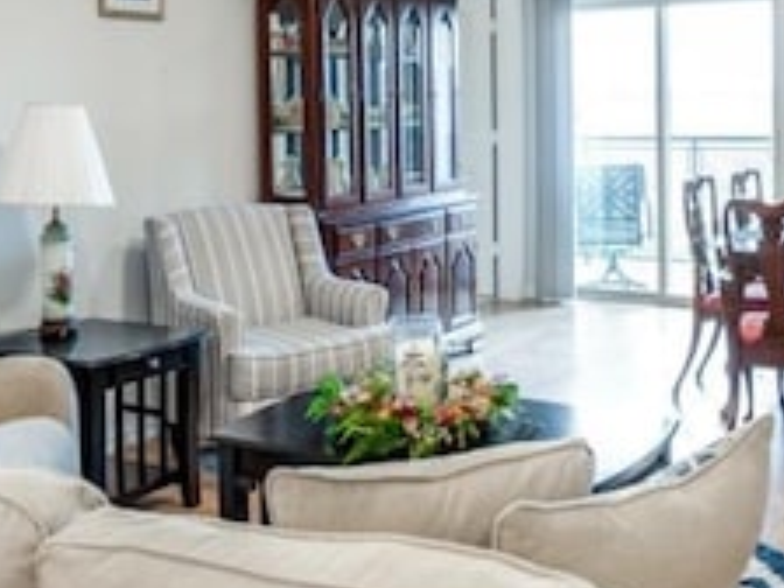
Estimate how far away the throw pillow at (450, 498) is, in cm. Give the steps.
Endpoints: (266, 519), (594, 481)
Real size ≈ 39.1 cm
Apparent size = √((594 − 266)² + (519 − 481)²) = 330 px
Focal length ≈ 1170 px
Distance from the camera = focal length × real size / apparent size = 1170 × 39.1 / 330 = 138.6 cm
